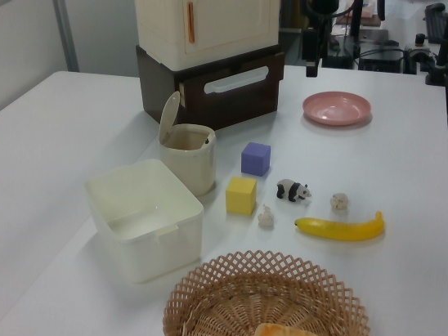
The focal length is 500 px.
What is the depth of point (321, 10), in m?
0.915
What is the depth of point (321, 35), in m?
0.948
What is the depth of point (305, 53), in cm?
94.1
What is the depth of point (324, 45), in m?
1.032
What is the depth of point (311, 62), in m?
0.962
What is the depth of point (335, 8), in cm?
92.2
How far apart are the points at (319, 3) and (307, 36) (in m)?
0.060
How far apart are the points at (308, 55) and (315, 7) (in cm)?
8.4
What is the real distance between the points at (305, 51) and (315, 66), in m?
0.046
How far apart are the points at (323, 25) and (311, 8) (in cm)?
4.7
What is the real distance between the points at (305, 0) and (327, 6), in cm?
4.1
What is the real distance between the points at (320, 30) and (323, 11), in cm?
3.6
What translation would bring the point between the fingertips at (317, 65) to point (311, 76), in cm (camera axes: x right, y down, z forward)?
-2.0, 3.0, -3.4
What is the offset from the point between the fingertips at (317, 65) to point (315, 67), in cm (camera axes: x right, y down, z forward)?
-1.6, 1.6, -4.9
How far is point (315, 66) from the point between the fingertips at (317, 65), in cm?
5.5
